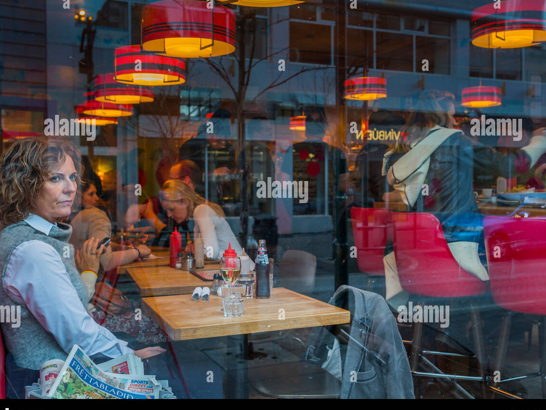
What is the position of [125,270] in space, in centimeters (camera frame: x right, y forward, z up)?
(-92, 308, -41)

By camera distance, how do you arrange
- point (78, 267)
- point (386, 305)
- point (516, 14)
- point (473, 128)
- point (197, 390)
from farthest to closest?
point (473, 128), point (516, 14), point (78, 267), point (197, 390), point (386, 305)

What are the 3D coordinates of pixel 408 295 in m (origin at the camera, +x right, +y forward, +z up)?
(0.84, 3.02, -0.56)

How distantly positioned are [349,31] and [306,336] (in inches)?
300

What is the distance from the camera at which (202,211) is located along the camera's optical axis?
3484 mm

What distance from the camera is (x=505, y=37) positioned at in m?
4.22

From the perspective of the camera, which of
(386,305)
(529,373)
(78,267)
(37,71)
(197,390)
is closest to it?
(386,305)

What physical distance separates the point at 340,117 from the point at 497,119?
501 centimetres

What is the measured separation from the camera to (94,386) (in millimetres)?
1566

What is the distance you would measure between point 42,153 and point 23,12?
6.99 metres

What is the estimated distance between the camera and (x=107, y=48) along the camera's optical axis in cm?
988

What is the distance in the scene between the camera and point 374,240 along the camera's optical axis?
3.70 metres

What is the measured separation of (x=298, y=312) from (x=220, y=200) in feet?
26.6

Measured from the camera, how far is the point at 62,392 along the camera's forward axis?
1.52 m

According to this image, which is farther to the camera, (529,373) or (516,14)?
(516,14)

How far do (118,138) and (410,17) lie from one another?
667 centimetres

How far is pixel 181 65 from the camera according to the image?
4529 millimetres

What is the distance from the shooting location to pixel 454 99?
135 inches

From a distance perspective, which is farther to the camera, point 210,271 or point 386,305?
point 210,271

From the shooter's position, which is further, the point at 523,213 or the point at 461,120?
the point at 461,120

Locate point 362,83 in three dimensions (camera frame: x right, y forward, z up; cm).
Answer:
(145, 801, 198)

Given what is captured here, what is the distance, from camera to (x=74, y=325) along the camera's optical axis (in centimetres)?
173

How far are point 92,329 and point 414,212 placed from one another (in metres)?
1.95
